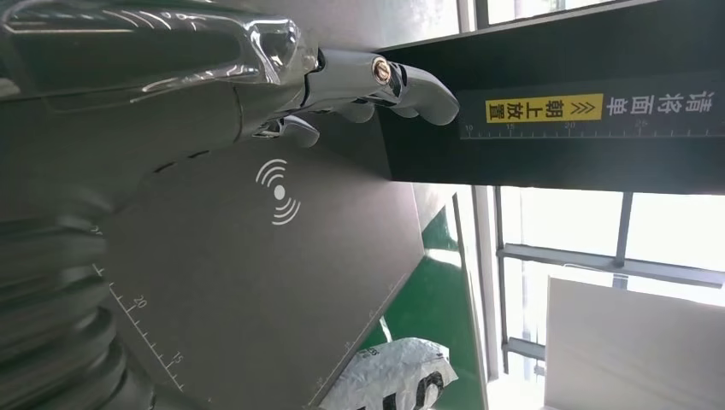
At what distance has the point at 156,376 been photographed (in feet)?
0.706
